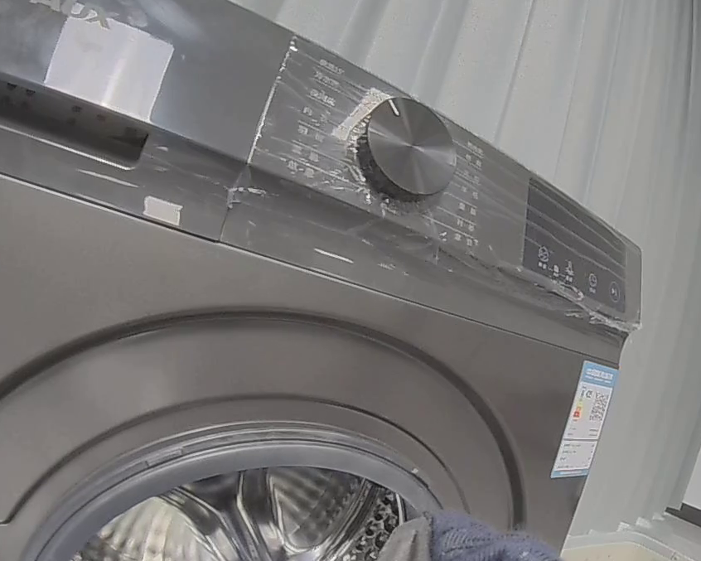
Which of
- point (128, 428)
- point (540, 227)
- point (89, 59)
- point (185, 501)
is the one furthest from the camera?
point (185, 501)

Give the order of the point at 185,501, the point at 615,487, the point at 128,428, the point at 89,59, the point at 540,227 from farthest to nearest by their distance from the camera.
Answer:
1. the point at 615,487
2. the point at 185,501
3. the point at 540,227
4. the point at 128,428
5. the point at 89,59

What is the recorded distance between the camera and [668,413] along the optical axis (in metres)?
1.535

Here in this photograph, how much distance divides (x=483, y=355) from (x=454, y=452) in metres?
0.078

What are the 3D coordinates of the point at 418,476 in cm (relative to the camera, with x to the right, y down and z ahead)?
(4.3, 13.5, 27.7)

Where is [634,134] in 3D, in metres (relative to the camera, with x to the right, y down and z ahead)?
(0.965, -0.525, 1.247)

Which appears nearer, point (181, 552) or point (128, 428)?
point (128, 428)

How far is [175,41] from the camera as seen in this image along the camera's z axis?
7.61 inches

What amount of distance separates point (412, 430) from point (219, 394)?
0.427 ft

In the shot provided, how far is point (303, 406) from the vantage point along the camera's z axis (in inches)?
9.81

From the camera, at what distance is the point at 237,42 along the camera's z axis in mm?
208

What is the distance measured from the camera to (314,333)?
0.245 metres

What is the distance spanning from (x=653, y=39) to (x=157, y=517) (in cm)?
206.1

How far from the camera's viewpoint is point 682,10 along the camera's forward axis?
1433 mm

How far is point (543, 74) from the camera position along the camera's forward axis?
3.452ft

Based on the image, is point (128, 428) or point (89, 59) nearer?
point (89, 59)

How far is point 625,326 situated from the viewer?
13.75 inches

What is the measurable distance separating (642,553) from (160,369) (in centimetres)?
107.3

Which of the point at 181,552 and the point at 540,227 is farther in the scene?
the point at 181,552

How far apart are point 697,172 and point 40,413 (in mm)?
2191

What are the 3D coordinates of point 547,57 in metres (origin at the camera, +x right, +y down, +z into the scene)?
(0.535, -0.644, 1.056)

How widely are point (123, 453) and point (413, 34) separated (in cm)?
97.6

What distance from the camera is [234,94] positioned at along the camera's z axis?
0.673ft
